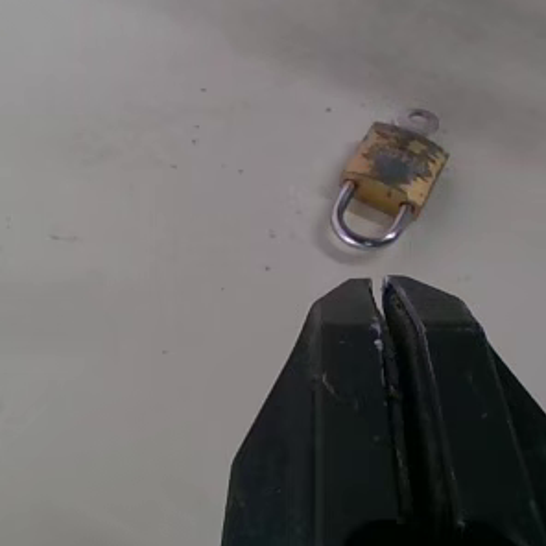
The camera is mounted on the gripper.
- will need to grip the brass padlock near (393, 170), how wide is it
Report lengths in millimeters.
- ~22 mm
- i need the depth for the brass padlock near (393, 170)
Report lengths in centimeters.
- ~19.4 cm
